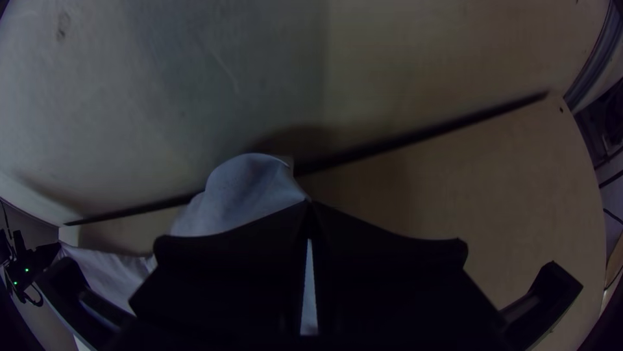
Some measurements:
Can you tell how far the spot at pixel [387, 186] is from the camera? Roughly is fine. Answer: 0.15 m
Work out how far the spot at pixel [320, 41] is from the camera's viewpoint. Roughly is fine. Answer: 0.09 m
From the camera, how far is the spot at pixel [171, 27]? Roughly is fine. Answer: 0.07 m
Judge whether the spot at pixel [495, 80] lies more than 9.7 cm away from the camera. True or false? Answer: true
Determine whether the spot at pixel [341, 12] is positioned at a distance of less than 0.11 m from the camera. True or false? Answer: true
